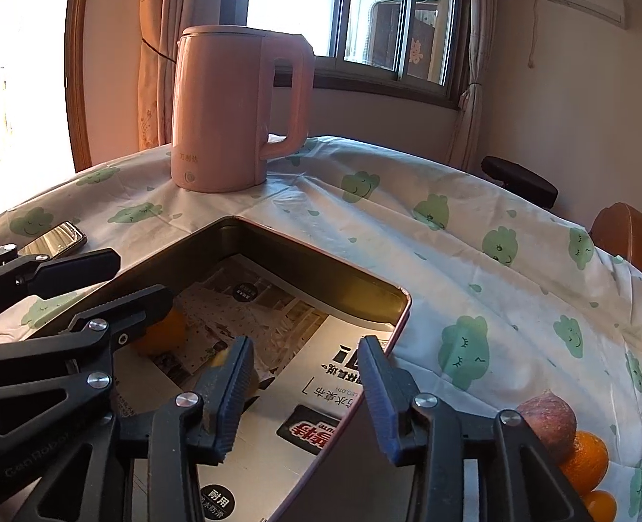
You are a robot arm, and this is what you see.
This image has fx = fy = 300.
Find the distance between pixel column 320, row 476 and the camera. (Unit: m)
0.118 metres
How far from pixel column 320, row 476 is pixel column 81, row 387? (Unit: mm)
115 millimetres
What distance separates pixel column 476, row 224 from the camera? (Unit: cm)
31.2 centimetres
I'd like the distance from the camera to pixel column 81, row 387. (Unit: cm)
5.8 centimetres
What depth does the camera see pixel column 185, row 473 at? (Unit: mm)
47 millimetres
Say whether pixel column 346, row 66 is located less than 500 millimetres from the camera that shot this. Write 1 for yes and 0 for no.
0
